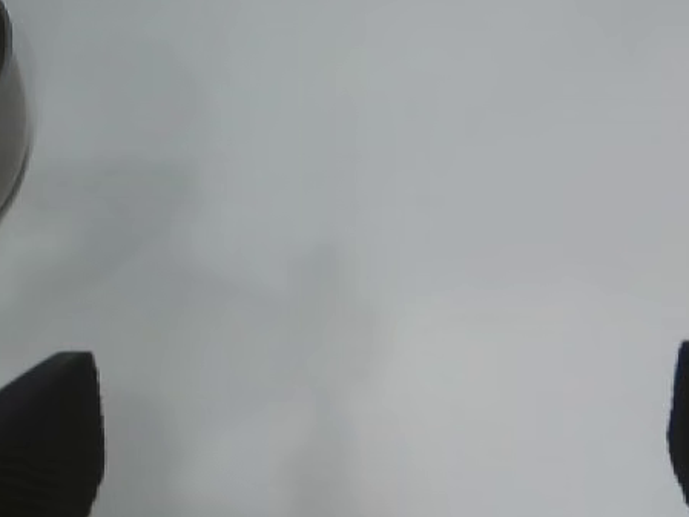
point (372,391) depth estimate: 35.3 centimetres
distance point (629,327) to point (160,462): 21.6 centimetres
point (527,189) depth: 41.2 centimetres
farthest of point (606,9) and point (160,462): point (606,9)
